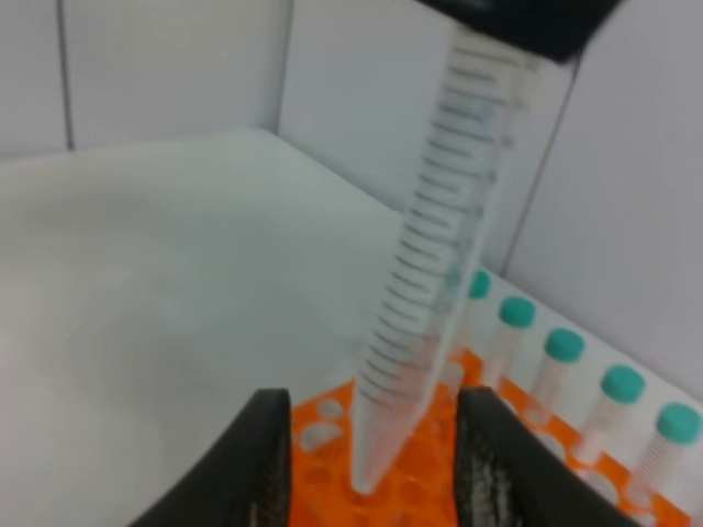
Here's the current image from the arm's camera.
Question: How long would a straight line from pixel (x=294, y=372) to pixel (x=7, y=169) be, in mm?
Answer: About 387 mm.

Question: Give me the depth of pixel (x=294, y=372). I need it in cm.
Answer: About 50.4 cm.

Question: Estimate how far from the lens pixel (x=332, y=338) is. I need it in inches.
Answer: About 21.6 in.

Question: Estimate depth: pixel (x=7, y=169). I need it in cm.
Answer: About 67.2 cm.

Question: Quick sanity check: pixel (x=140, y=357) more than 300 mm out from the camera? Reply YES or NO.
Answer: YES.

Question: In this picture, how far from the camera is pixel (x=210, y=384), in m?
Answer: About 0.476 m.

